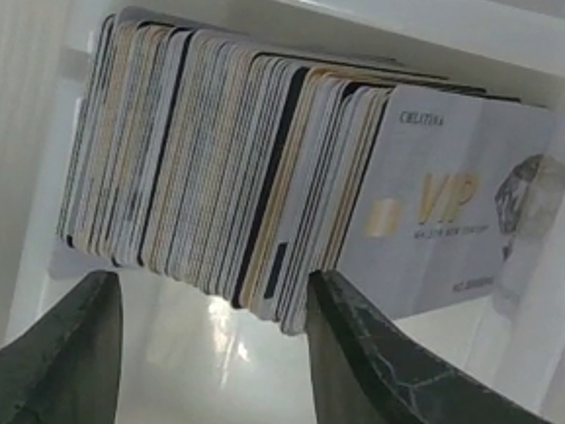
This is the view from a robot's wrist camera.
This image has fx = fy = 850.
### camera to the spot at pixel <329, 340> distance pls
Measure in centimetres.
12 centimetres.

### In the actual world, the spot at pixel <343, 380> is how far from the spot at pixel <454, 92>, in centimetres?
10 centimetres.

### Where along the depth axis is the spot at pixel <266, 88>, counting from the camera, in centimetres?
17 centimetres.

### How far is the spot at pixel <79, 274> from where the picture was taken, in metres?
0.20 metres.

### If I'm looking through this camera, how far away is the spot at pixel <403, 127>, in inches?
7 inches.

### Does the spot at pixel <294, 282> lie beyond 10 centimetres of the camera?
Yes.

